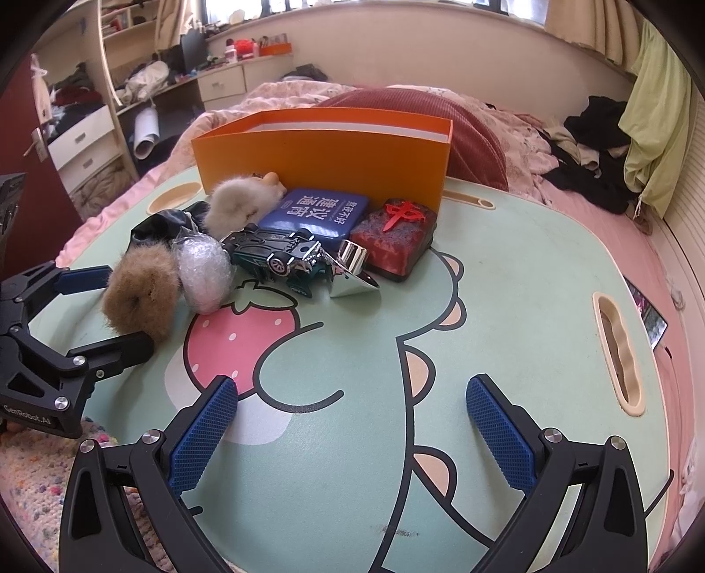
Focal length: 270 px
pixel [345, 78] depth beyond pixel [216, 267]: 97 cm
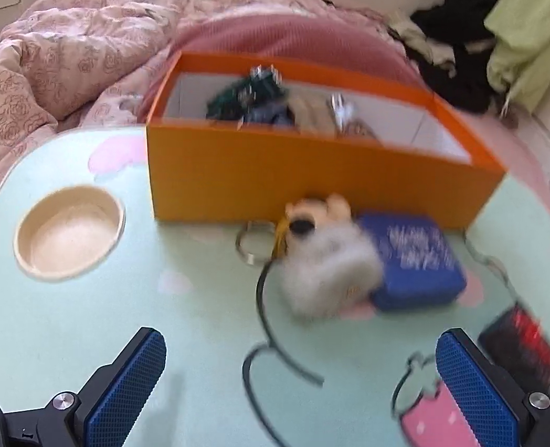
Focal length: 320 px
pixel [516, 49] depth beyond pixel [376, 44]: 40 cm
